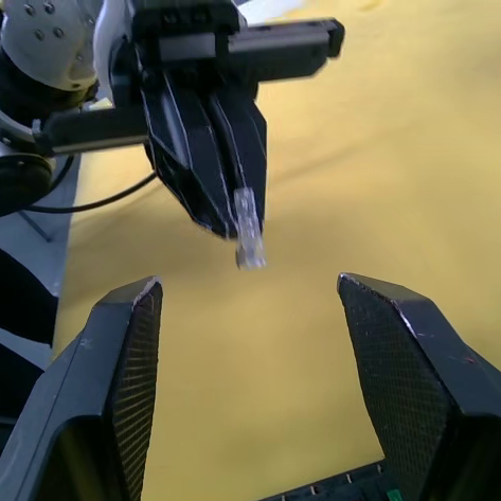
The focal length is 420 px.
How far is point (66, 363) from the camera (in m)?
0.066
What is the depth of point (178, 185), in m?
0.127
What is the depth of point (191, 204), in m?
0.124
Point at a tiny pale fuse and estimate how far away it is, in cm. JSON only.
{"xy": [249, 229], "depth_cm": 10.6}
